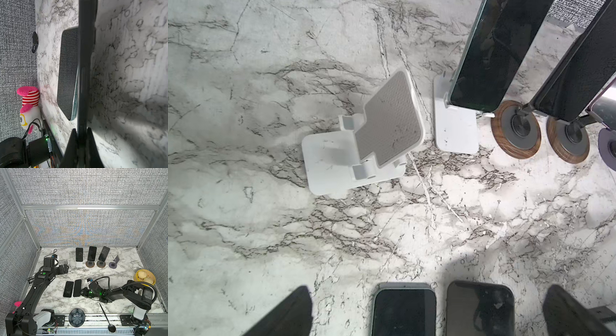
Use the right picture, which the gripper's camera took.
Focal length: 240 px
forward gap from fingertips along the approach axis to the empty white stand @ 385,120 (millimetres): 149
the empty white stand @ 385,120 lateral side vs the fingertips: left
